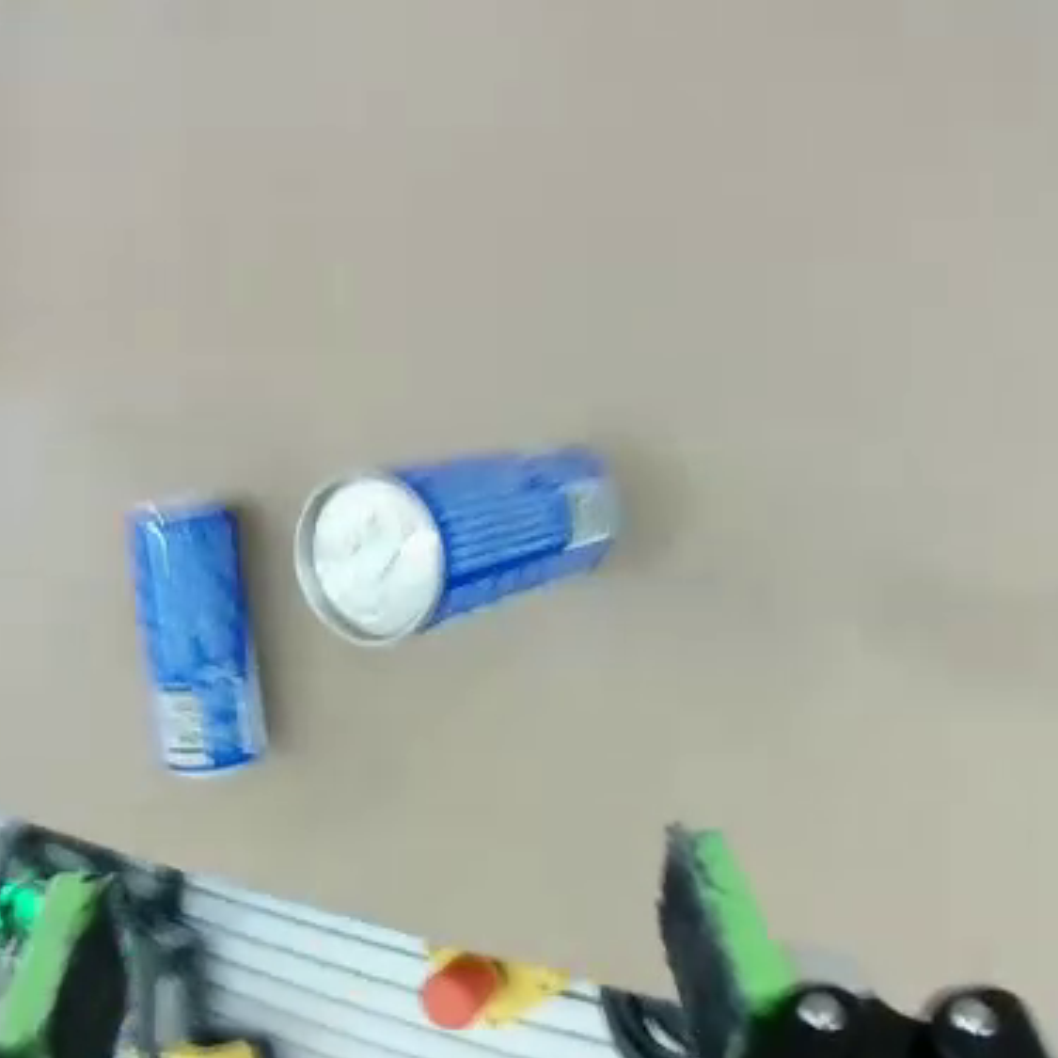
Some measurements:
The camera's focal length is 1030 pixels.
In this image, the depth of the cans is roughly 0.48 metres.
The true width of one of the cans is 0.05 metres.
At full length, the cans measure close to 0.13 metres.
